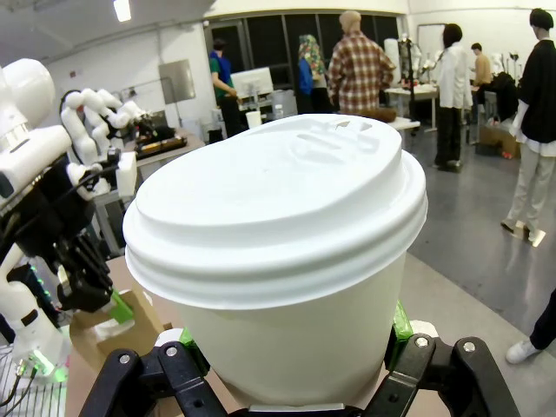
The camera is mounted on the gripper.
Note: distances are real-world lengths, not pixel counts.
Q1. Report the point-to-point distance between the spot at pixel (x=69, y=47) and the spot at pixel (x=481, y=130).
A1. approx 22.8 ft

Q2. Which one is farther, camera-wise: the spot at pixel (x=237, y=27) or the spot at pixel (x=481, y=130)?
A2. The spot at pixel (x=237, y=27) is the more distant one.

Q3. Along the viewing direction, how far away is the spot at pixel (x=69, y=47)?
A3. Estimated at 13.6 ft.

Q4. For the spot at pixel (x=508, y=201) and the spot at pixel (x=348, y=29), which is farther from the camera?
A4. The more distant is the spot at pixel (x=508, y=201).

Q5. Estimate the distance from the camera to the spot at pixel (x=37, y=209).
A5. I'd estimate 0.7 ft.

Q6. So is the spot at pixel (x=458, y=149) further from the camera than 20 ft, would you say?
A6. no

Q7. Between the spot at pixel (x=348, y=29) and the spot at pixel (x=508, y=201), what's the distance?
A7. It comes to 7.3 ft.

